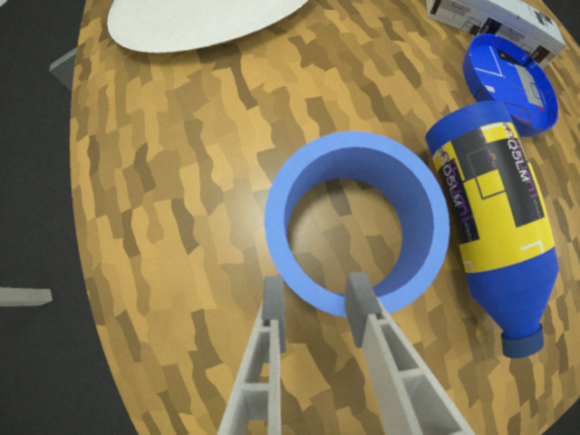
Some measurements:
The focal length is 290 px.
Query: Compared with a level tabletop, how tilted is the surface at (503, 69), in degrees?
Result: 0
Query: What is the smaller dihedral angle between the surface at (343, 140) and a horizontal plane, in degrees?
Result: 0
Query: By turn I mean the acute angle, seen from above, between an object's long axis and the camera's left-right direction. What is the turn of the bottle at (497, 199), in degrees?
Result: 78
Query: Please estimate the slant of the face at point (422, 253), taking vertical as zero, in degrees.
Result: 0
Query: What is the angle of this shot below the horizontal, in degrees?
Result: 78
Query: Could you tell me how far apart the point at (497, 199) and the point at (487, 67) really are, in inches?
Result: 7
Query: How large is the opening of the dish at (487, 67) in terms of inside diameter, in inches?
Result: 4
